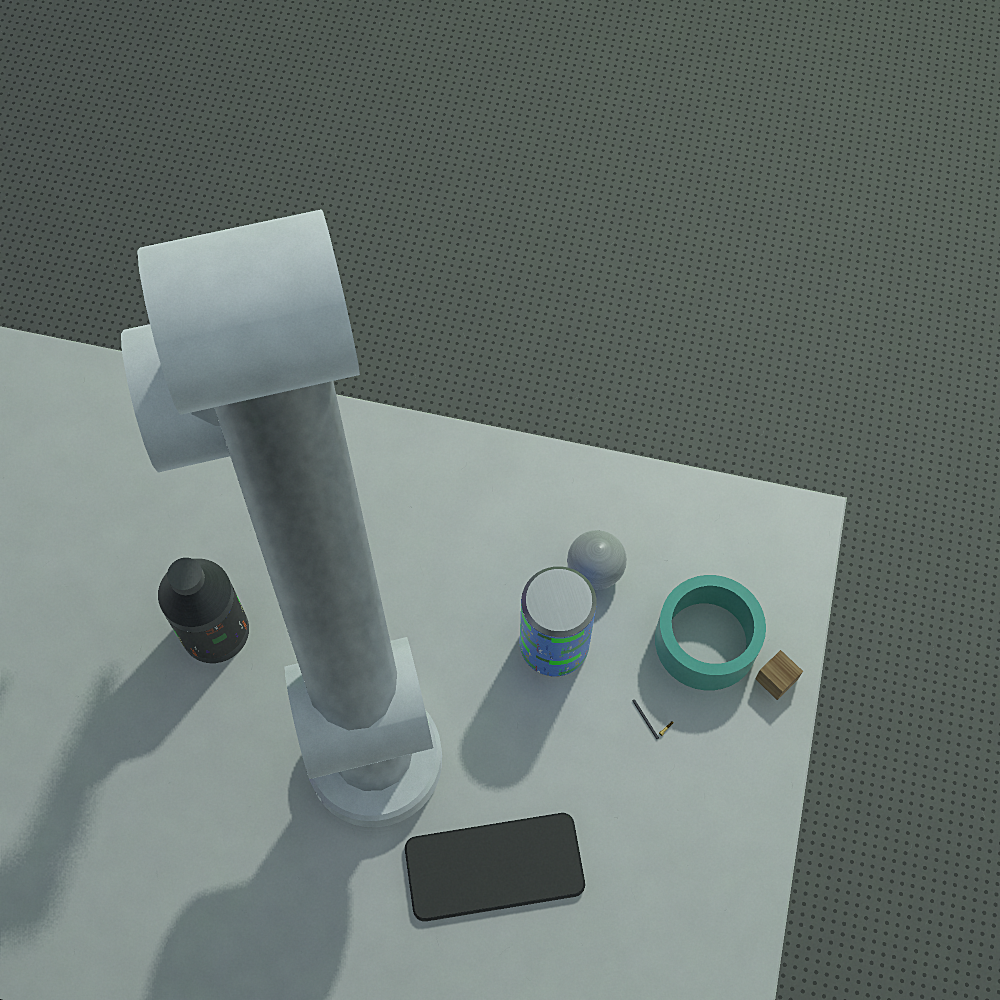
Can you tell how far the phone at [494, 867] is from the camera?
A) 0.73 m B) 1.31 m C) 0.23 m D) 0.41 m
B
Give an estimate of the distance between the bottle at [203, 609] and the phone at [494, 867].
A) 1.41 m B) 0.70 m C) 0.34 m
C
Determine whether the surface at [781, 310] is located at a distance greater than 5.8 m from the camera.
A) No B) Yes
A
